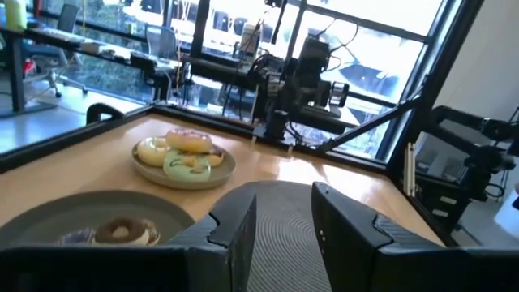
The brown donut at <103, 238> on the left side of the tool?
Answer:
Yes.
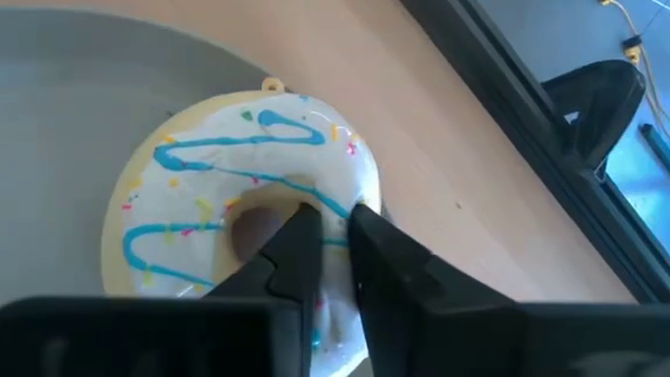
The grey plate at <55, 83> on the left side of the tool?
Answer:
Yes.
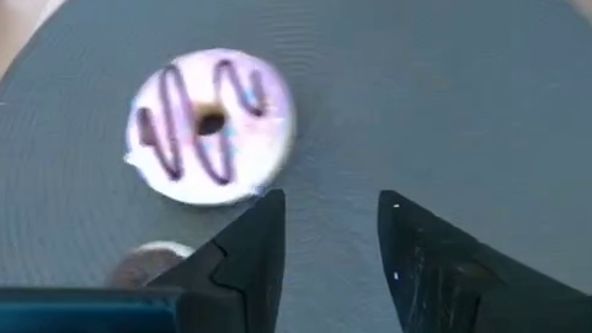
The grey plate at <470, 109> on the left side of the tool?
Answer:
No.
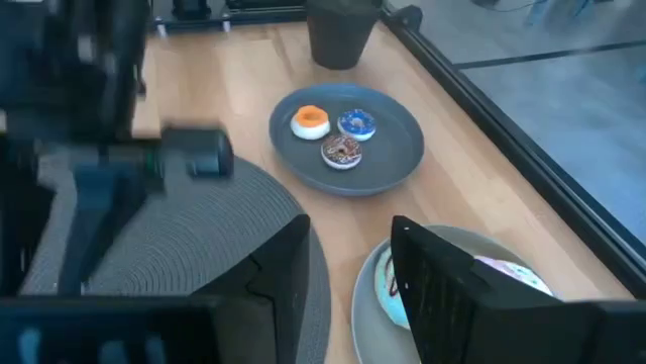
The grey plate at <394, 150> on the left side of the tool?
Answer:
No.
